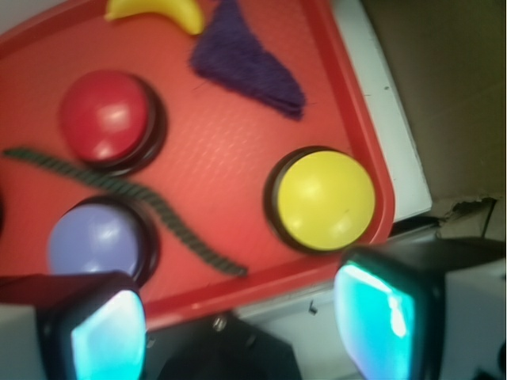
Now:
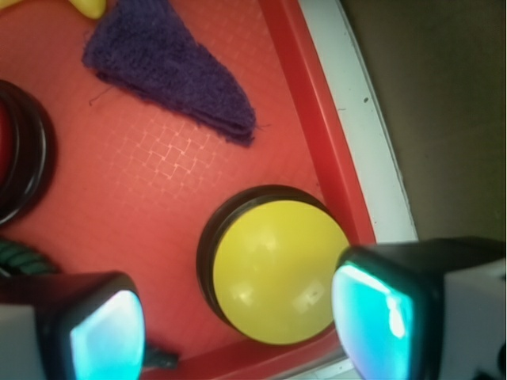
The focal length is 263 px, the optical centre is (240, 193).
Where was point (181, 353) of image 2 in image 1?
[249, 267]
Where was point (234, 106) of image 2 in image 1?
[291, 91]
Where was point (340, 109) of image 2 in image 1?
[366, 95]
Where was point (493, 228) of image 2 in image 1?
[480, 173]
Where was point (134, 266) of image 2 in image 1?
[219, 202]
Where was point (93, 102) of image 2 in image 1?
[194, 91]
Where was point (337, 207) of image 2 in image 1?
[364, 163]
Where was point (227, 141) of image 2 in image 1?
[285, 116]
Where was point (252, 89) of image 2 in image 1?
[302, 81]
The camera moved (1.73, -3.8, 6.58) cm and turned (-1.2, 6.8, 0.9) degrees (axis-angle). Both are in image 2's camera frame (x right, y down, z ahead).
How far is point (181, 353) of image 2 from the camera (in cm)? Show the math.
Match in image 1: (249, 267)
Lens distortion: too large to triangulate
Depth ≈ 14.8 cm
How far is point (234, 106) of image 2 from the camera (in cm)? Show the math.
Match in image 1: (291, 91)
Lens distortion: small
Corrected for the turn = (291, 91) rotated by (1.2, -6.8, -0.9) degrees = (258, 86)
Disparity in x = 258 - 234 = 24 px
Pixels from centre = 258 - 240 = 18 px
Depth = (focal length × move right - pixels from centre × move ahead) / disparity = (263 × 1.73 - 18 × 6.58) / 24 = (454.99 - 118.44) / 24 = 336.55 / 24 = 14.0 cm
